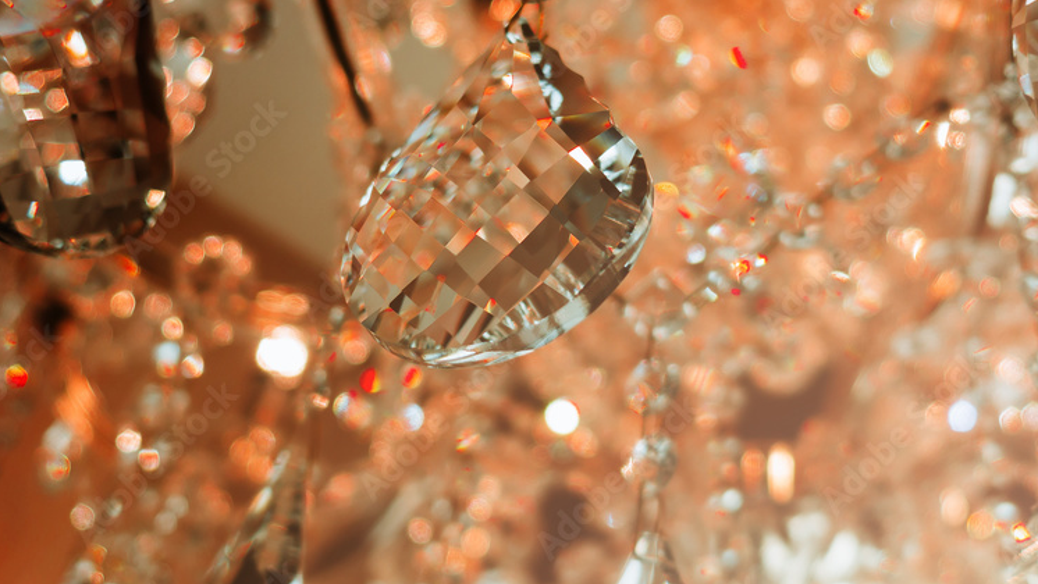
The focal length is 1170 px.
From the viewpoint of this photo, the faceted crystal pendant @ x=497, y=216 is 13.7 cm away.
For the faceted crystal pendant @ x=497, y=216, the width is 3.8 cm.
